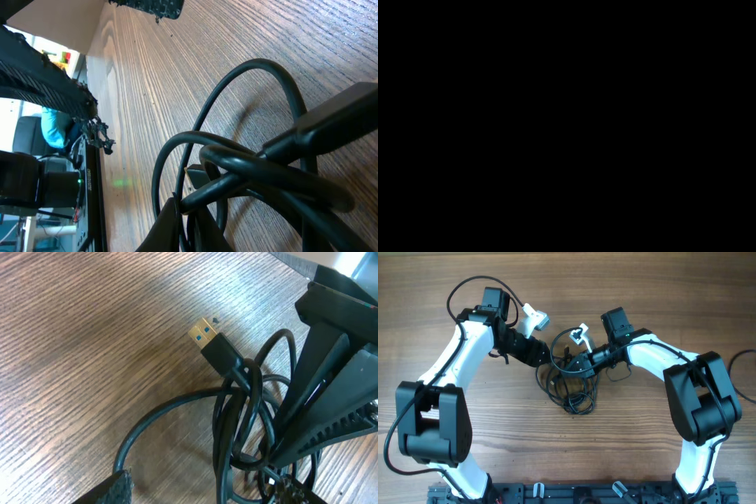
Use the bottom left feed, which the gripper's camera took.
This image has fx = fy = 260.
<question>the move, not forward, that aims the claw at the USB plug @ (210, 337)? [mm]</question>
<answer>Shift it 2 mm right and 40 mm up.</answer>
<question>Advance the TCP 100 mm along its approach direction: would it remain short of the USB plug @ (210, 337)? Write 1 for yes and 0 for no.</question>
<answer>0</answer>
